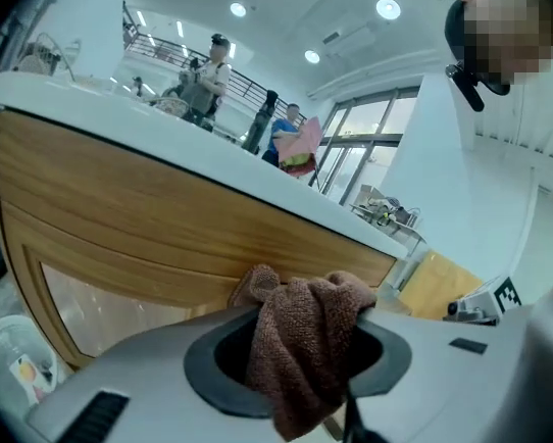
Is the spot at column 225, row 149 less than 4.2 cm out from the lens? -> Nope.
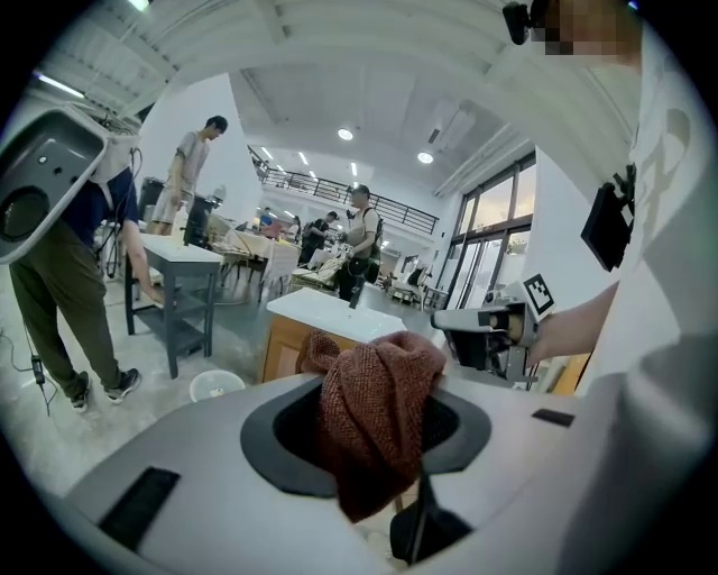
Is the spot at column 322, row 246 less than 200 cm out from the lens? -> Nope.
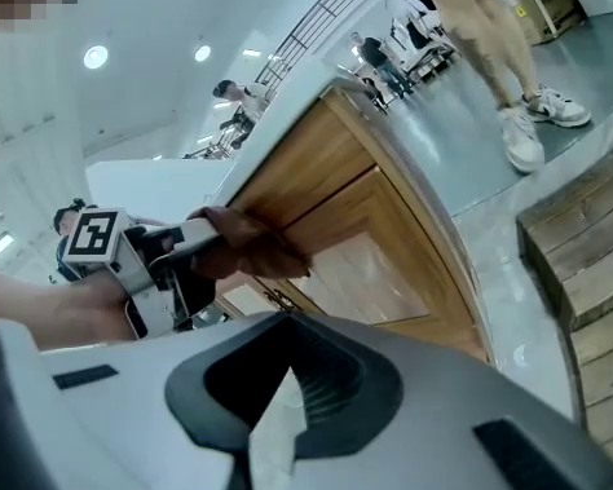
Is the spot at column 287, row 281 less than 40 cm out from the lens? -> Yep.
